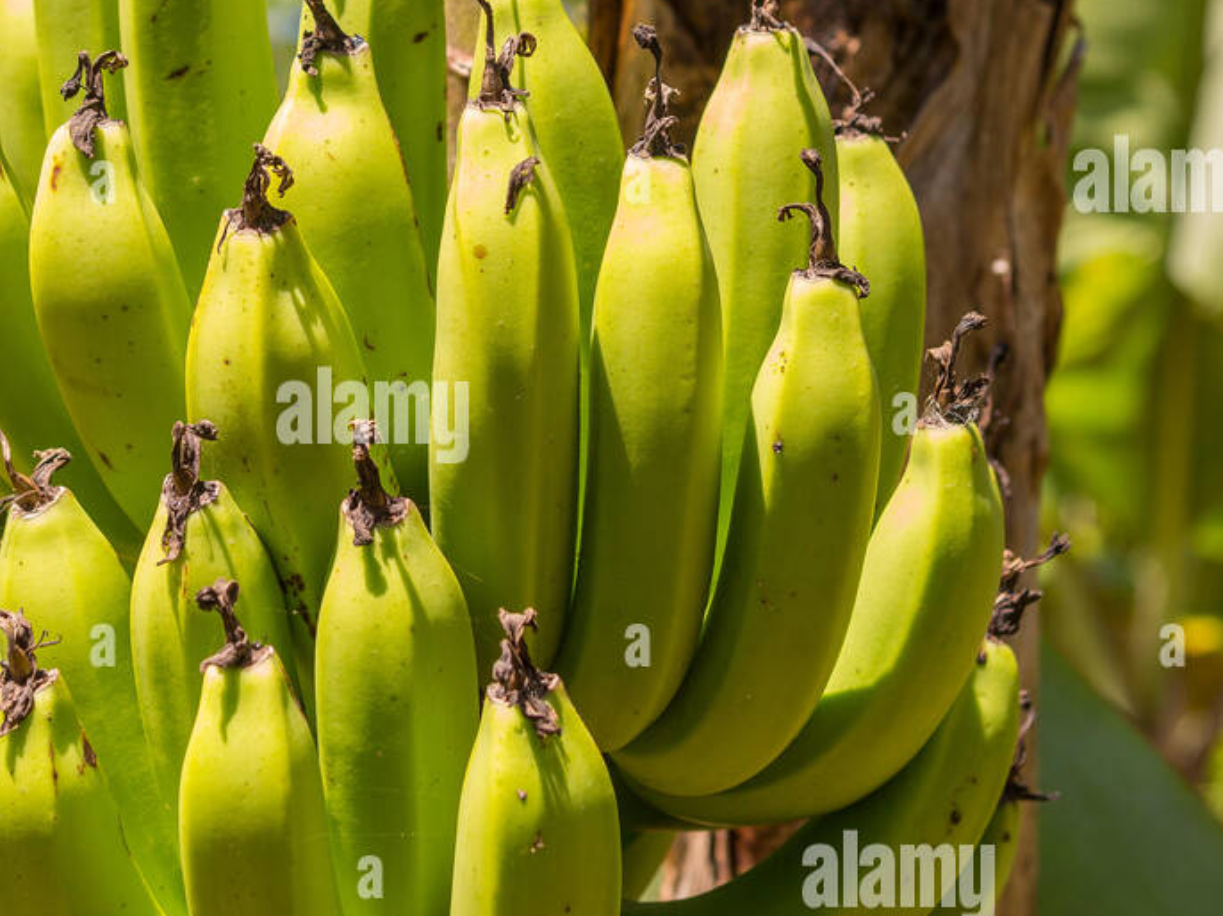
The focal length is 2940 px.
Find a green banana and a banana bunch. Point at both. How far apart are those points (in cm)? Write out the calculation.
Green banana: pixel (644, 442), depth: about 73.2 cm
Banana bunch: pixel (385, 560), depth: about 69.9 cm
Gap in the image plane: about 7.0 cm
Depth gap = 73.2 - 69.9 = 3.3 cm
Distance = sqrt(gap in the image plane^2 + depth gap^2) = sqrt(7.0^2 + 3.3^2) = 7.7 cm
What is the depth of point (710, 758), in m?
0.756
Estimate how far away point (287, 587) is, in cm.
74.4
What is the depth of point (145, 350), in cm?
74.5
